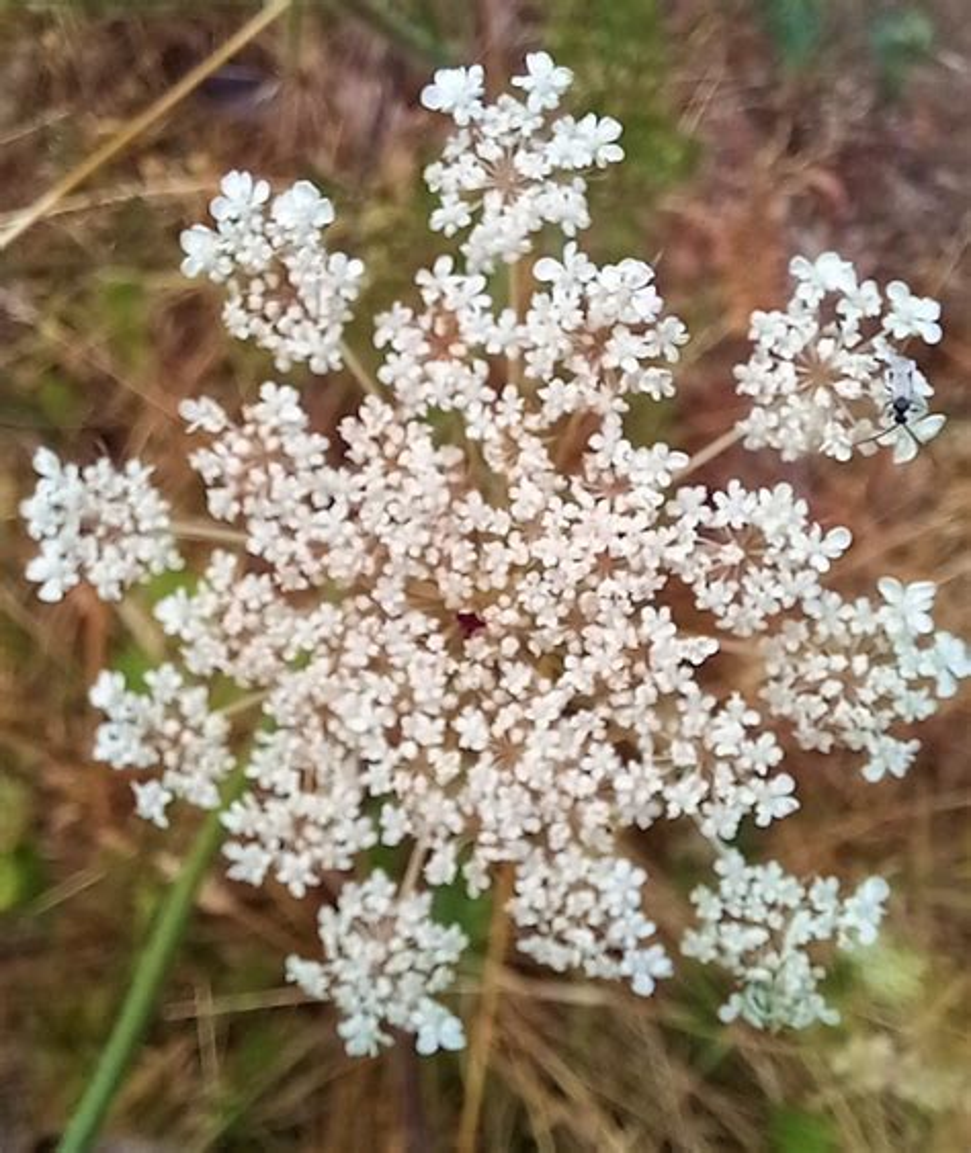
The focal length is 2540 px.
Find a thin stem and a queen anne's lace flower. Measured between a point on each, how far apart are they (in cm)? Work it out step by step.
Thin stem: pixel (148, 979), depth ≈ 21.2 cm
Queen anne's lace flower: pixel (509, 594), depth ≈ 20.8 cm
Gap in the image plane ≈ 4.4 cm
Depth gap = 21.2 - 20.8 = 0.4 cm
Straight-line distance = √(gap in the image plane² + depth gap²) = √(4.4² + 0.4²) = 4.4 cm
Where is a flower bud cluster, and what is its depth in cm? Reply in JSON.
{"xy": [838, 367], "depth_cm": 20.4}
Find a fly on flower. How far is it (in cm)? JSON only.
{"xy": [906, 410], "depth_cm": 20.7}
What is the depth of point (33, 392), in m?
0.259
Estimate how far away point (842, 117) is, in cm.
26.3
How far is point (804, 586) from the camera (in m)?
0.204
